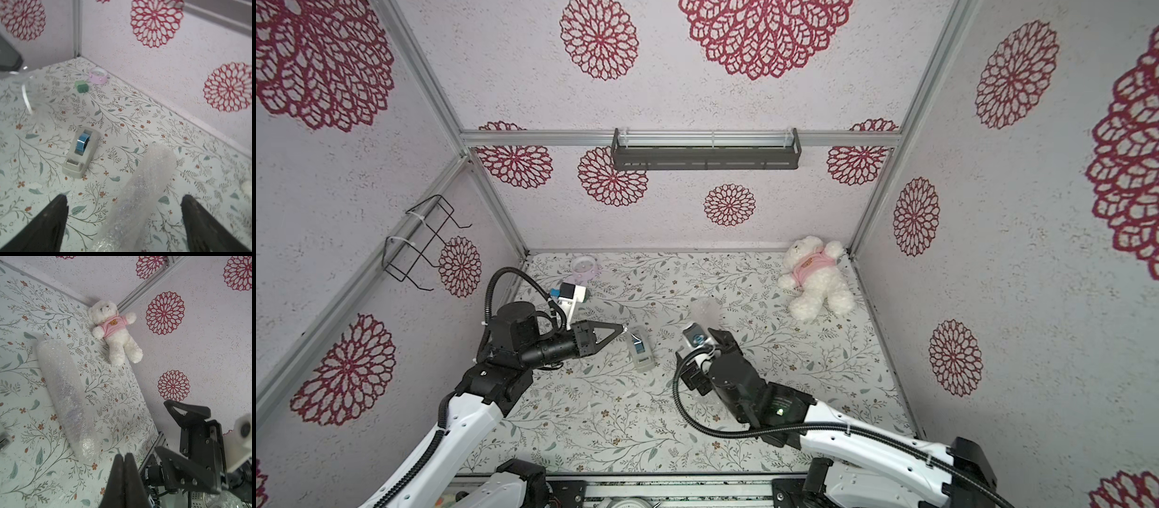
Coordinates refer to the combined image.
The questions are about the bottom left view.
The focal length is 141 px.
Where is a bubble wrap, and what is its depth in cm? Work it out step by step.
Location: (67, 396)
Edge pixels: (48, 340), (91, 463)
Size in pixels = sqrt((91 - 48)^2 + (463 - 340)^2) = 130 px
Physical size ≈ 29.8 cm
Depth = focal length * physical size / size in pixels = 141 * 29.8 / 130 = 32.3 cm
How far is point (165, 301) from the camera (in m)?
0.763
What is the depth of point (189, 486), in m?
0.184
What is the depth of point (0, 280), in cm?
35.9
